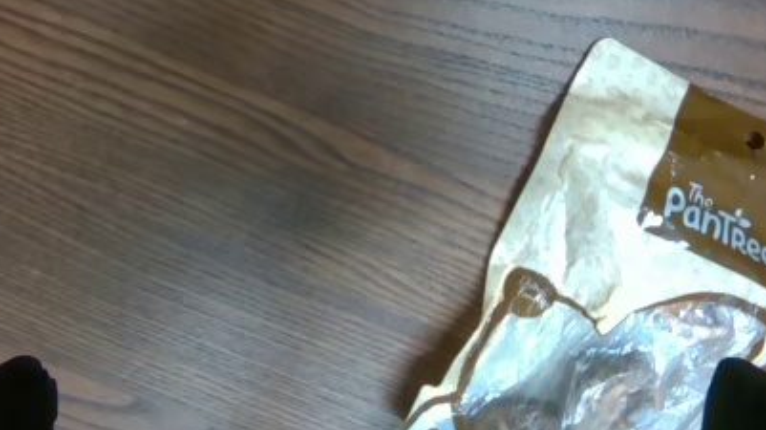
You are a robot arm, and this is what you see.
how far the beige snack pouch from gripper fingers
(in centimeters) Return JSON. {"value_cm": 19.7}
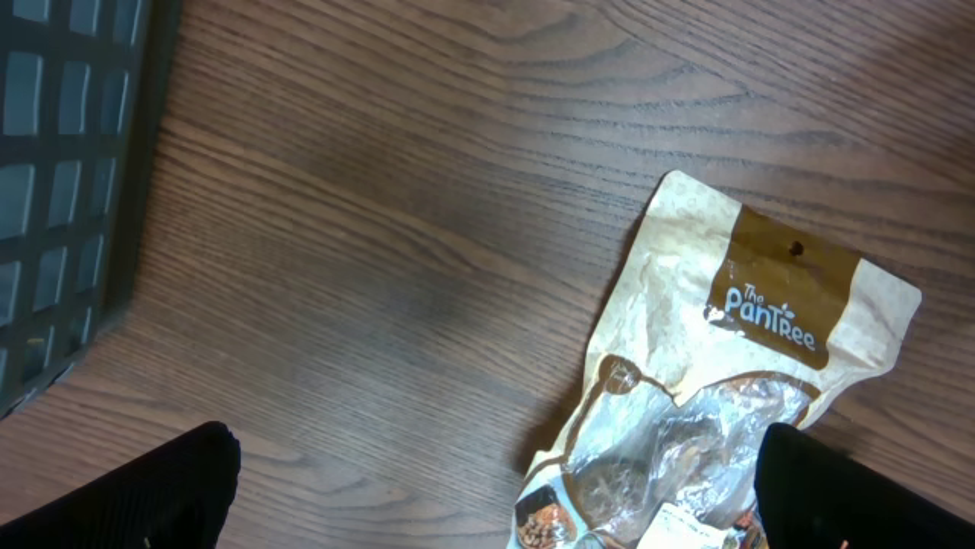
how far the beige snack pouch from gripper fingers
(in centimeters) Return JSON. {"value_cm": 19.8}
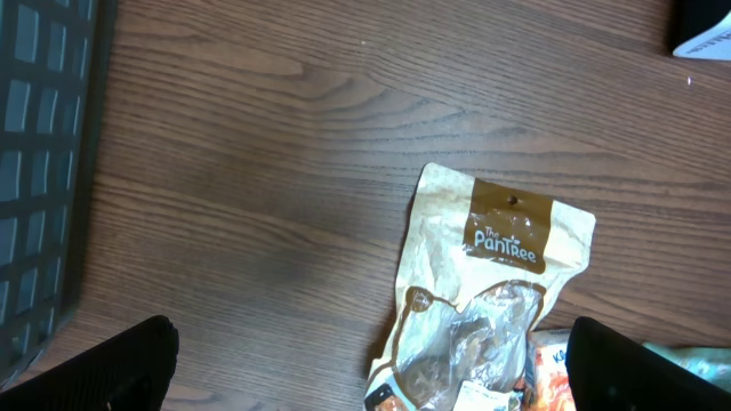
how far the beige snack pouch at pixel 498,243 from gripper fingers
(in centimeters) Return JSON. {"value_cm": 22.1}
